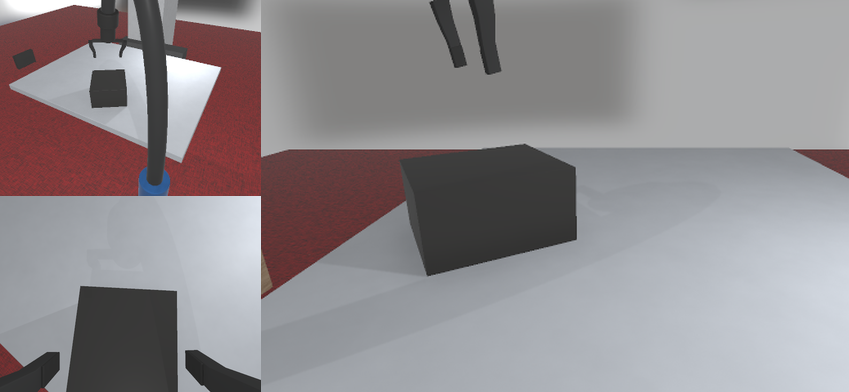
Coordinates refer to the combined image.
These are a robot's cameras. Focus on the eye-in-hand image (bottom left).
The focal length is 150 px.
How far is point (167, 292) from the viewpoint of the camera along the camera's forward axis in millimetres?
231

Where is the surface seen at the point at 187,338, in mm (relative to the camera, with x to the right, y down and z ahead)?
(114, 88, 301)

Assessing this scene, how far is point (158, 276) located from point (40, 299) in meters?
0.266

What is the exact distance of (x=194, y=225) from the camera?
0.357 metres

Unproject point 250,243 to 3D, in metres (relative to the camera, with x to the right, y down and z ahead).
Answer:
(0.268, -0.114, 0.345)

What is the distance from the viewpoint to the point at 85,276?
33.1 cm

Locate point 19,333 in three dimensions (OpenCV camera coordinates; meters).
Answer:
(-0.235, 0.083, 0.305)

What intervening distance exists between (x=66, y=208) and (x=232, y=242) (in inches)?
15.96

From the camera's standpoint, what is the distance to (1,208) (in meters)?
0.373

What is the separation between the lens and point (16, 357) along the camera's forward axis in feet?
0.966

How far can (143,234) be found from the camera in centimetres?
35.3

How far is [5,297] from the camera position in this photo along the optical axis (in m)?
0.322

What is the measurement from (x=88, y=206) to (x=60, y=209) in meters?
0.072

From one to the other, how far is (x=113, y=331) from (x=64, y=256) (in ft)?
0.757

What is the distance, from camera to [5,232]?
358 millimetres

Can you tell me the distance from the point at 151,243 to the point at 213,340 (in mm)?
245

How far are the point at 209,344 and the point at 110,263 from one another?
267mm

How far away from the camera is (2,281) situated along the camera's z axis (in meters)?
0.330
